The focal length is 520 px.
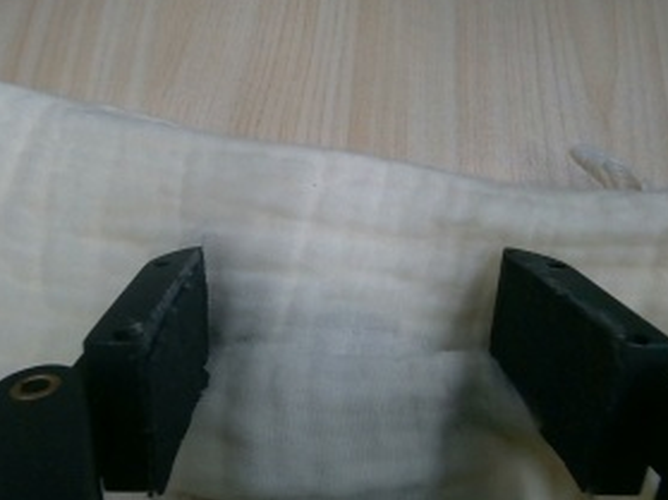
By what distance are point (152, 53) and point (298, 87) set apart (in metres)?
0.042

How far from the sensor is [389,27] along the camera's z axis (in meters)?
0.148

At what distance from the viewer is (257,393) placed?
0.291ft

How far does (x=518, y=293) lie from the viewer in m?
0.090

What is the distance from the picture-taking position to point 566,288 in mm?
81

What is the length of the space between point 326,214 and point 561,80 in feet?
0.279

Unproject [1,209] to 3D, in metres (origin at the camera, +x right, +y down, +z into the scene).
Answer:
(-0.078, -0.010, 0.117)

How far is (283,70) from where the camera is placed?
0.458 feet

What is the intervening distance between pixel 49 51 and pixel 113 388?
0.115 metres

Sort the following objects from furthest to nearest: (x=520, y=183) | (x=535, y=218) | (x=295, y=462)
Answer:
(x=520, y=183)
(x=535, y=218)
(x=295, y=462)

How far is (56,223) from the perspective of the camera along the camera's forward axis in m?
0.116

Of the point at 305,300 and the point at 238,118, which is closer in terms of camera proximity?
the point at 305,300

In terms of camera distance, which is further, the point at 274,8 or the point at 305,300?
the point at 274,8

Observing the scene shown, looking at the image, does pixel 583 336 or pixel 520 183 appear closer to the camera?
pixel 583 336

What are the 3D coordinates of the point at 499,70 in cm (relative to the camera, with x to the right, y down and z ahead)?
(4.5, -4.9, 14.4)

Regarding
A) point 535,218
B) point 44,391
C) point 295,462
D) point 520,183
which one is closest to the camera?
point 44,391

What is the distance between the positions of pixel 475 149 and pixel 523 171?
1.3 centimetres

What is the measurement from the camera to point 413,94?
0.139 m

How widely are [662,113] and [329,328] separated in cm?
11.0

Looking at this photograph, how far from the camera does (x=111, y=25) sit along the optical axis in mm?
143

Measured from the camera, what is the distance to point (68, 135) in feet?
0.407

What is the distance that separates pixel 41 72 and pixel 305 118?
0.072m

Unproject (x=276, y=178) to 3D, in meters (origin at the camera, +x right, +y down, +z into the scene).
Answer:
(-0.013, -0.016, 0.118)
